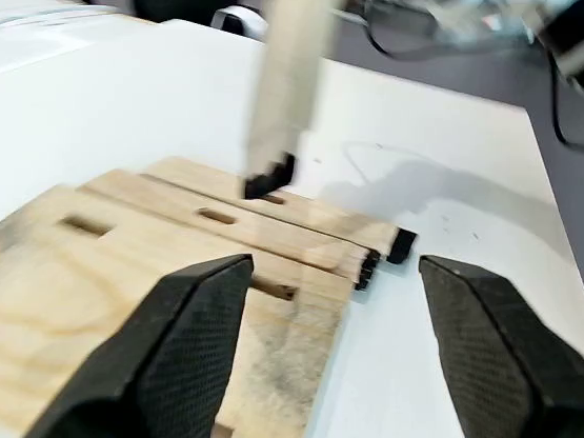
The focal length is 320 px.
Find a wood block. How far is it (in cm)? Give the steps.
Position in the image: (317, 250)
Edge pixels: (100, 176), (371, 268)
Span in pixels = sqrt((371 - 100)**2 + (268 - 176)**2) = 286 px
Physical span ~ 22.9 cm
Distance = focal length * physical span / span in pixels = 320 * 22.9 / 286 = 25.6 cm
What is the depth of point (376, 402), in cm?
18.7
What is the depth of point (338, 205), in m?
0.311
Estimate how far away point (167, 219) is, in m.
0.235
